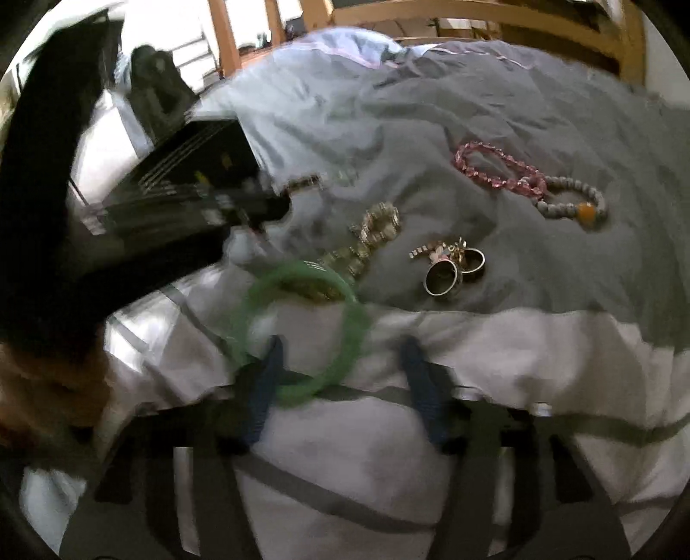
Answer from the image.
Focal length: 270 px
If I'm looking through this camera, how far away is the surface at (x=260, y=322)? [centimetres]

14.2cm

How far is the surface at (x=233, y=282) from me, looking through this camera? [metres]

0.153m

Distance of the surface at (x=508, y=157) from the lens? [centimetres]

15.9cm

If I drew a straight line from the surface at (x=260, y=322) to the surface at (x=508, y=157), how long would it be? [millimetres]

206mm

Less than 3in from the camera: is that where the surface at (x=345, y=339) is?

nope

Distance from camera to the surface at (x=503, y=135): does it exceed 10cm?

yep

